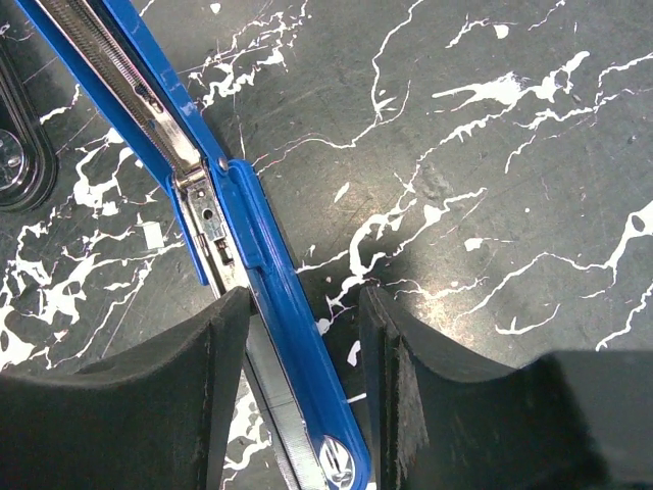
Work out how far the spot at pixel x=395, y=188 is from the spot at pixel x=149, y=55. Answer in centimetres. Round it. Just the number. 10
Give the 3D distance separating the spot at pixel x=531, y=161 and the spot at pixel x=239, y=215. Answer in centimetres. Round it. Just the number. 12
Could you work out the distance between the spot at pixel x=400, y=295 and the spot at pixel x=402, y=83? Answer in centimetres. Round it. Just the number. 9
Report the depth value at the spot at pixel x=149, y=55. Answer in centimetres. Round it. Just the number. 13
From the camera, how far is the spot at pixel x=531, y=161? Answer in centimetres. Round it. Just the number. 17
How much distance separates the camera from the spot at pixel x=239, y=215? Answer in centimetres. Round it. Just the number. 16
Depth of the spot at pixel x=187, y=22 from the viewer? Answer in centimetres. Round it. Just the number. 18
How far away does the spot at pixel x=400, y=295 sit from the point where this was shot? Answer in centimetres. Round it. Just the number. 17
